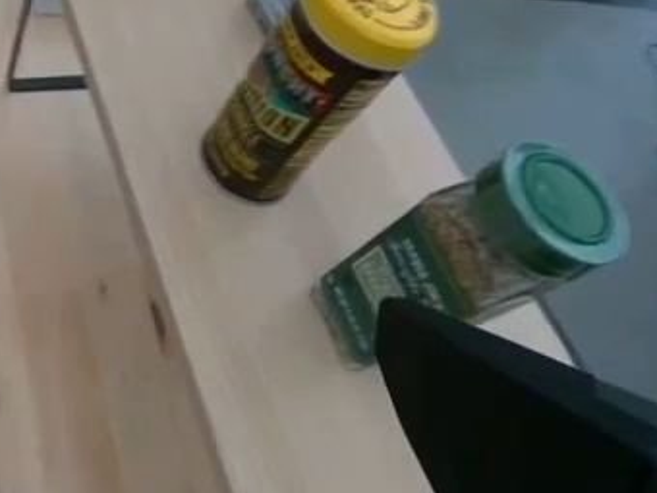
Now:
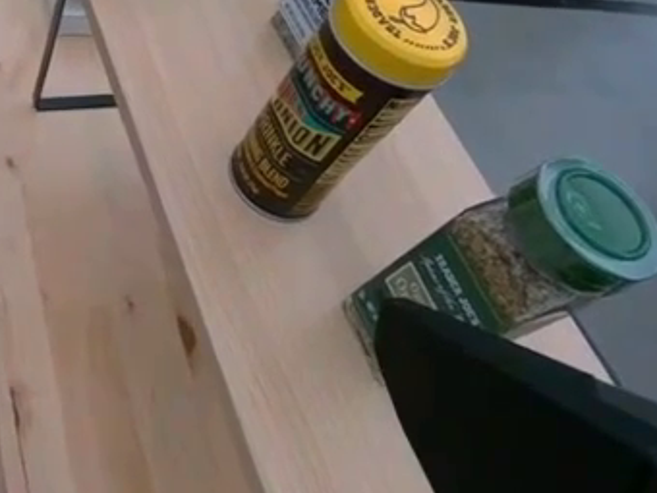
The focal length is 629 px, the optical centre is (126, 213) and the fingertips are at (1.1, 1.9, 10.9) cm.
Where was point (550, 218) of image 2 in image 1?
[516, 202]
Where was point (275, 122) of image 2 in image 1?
[244, 104]
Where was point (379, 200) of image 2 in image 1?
[351, 182]
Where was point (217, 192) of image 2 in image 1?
[188, 176]
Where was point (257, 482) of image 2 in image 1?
[222, 469]
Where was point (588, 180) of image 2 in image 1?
[553, 165]
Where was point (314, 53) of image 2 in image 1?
[285, 33]
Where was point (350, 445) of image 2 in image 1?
[316, 431]
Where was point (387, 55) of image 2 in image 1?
[356, 35]
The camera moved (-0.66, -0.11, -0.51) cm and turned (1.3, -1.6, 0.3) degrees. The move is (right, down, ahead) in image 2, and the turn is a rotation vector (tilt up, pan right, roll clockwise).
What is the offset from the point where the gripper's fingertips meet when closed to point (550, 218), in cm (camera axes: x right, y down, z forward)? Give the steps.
Match in image 1: (516, 202)
Lens distortion: small
With the camera's turn undone = (516, 202) rotated by (-1.3, 1.6, -0.3) degrees = (541, 214)
Parallax in x = 541 - 550 = -9 px, too small to triangulate
Depth by eye ≈ 18.9 cm
Right of the camera ≈ 12.9 cm
Down from the camera ≈ 0.1 cm
From the fingertips = (right, down, depth) - fingertips = (12.9, 0.1, 18.9) - (1.1, 1.9, 10.9) = (11.8, -1.8, 8.0) cm
Would the fingertips close on that exact spot? no
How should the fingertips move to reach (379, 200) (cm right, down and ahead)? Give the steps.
Match in image 1: (351, 182)
Lens distortion: small
With the camera's turn undone = (351, 182) rotated by (-1.3, 1.6, -0.3) degrees = (371, 195)
Parallax in x = 371 - 379 = -8 px, too small to triangulate
Depth by eye ≈ 32.2 cm
Right of the camera = (x - centre x) * depth / focal length = (379 - 126) * 32.2 / 629 = 13.0 cm
Down from the camera = (y - centre y) * depth / focal length = (200 - 213) * 32.2 / 629 = -0.7 cm
From the fingertips = (right, down, depth) - fingertips = (13.0, -0.7, 32.2) - (1.1, 1.9, 10.9) = (11.9, -2.6, 21.3) cm
Would the fingertips close on that exact spot? no
